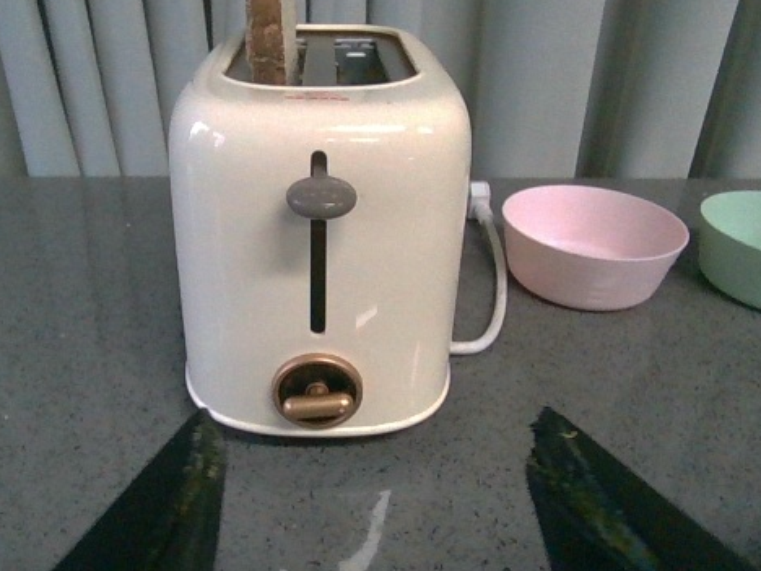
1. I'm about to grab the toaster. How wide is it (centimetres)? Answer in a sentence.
The toaster has a width of 11.6 cm.
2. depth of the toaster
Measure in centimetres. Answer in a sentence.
The distance from the camera to the toaster is 21.7 cm.
